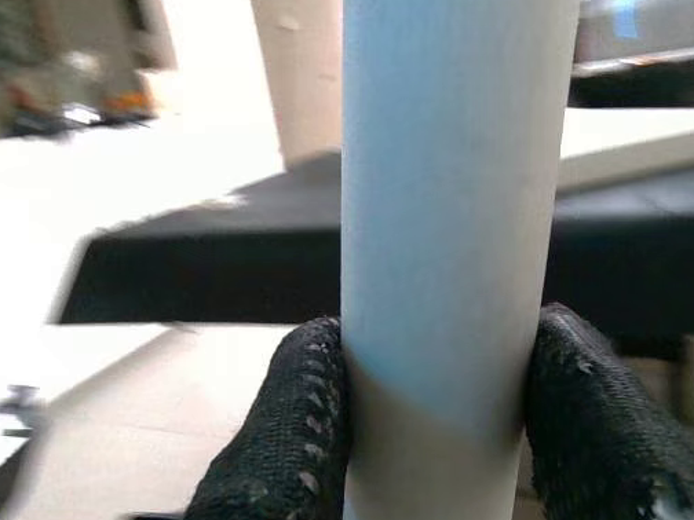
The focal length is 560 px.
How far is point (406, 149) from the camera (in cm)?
7.0
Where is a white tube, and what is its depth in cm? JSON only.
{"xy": [459, 62], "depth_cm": 6.7}
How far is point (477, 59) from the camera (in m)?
0.066
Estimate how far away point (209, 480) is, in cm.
6.0
